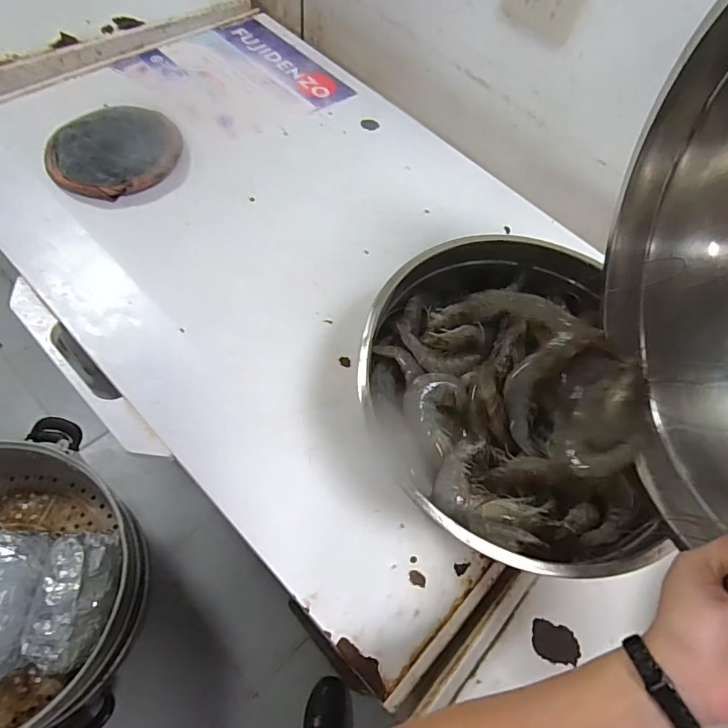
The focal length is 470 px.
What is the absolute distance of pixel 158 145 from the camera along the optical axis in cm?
73.2

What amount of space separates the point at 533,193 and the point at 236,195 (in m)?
0.524

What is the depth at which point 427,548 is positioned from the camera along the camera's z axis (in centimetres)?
47.9

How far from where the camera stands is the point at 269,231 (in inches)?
25.86

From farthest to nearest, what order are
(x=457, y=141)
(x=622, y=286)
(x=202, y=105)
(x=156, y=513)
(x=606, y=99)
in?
(x=156, y=513) > (x=457, y=141) > (x=202, y=105) > (x=606, y=99) > (x=622, y=286)

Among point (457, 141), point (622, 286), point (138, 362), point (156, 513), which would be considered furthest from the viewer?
point (156, 513)

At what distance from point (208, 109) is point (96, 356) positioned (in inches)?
19.01

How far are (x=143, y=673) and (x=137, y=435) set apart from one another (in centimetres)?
96.4

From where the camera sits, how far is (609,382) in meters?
0.397

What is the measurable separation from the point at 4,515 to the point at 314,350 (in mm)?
928

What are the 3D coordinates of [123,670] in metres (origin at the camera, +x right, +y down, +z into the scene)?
(-0.580, 0.740, 1.130)

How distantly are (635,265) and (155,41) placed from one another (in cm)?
98.4

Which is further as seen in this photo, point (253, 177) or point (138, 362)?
point (253, 177)

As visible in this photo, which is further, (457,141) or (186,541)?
(186,541)

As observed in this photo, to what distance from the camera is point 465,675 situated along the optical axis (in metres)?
0.426

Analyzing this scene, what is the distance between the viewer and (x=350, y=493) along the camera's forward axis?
1.650 feet

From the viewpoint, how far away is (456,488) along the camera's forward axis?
41.1 centimetres

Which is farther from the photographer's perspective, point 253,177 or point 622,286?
point 253,177

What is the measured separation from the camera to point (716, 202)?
380 millimetres

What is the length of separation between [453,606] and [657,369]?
0.292 metres

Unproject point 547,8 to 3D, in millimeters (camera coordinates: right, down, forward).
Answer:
(270, -523, 690)

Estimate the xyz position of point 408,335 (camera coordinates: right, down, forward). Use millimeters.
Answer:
(44, -29, 469)

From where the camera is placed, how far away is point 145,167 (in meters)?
0.705
